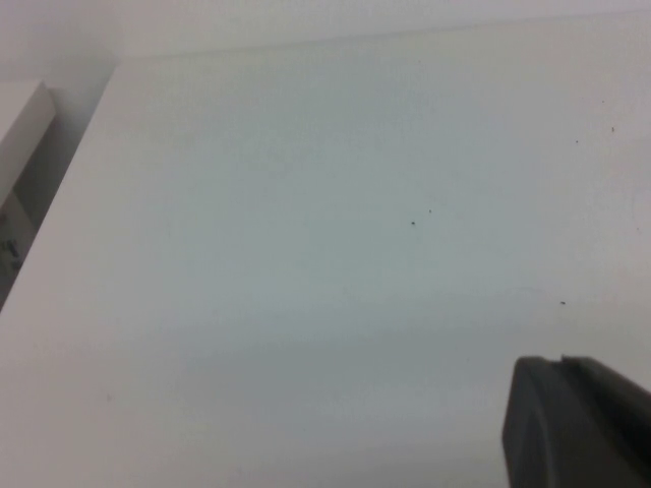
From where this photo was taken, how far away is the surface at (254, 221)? The depth is 370 millimetres.
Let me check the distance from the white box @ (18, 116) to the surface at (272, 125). They're about 217 millimetres apart.
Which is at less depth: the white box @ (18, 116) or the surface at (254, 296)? The surface at (254, 296) is closest.
